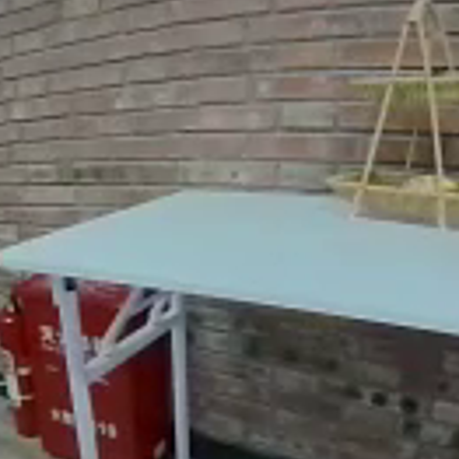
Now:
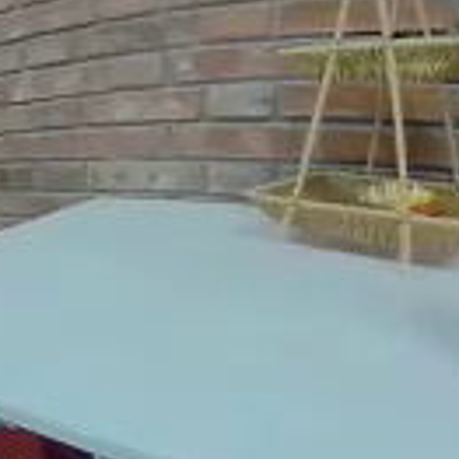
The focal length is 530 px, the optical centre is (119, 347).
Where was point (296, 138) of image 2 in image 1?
[354, 144]
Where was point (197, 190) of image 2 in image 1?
[271, 184]
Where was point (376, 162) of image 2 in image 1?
[413, 164]
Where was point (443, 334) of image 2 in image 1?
out of view
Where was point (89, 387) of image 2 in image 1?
[269, 278]
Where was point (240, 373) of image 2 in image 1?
[356, 272]
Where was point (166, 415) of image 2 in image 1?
[324, 287]
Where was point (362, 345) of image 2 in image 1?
[424, 262]
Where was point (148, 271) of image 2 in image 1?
[265, 230]
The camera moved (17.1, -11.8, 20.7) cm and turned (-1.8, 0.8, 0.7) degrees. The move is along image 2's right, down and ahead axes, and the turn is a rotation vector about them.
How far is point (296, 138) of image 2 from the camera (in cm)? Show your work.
Match in image 1: (354, 144)
Lens distortion: too large to triangulate
Depth ~ 72.6 cm
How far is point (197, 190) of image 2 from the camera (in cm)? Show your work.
Match in image 1: (271, 184)
Lens distortion: too large to triangulate
Depth ~ 85.0 cm
